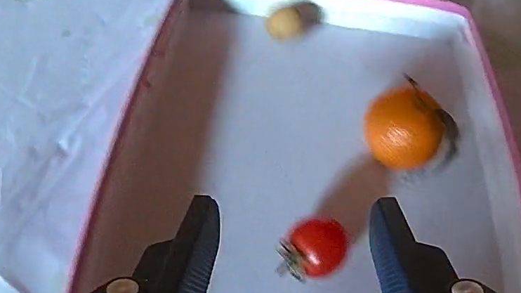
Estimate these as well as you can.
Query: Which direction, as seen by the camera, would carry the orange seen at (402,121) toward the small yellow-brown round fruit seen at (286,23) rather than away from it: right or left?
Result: Left
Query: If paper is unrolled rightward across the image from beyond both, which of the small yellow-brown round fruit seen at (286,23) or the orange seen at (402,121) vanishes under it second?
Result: The orange
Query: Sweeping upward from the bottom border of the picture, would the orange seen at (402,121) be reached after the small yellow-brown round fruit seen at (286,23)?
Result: No
